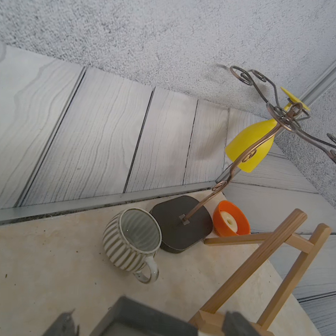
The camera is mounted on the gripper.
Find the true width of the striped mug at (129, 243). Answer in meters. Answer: It measures about 0.098 meters.
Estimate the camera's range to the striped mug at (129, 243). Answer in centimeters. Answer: It's 38.1 centimeters away.
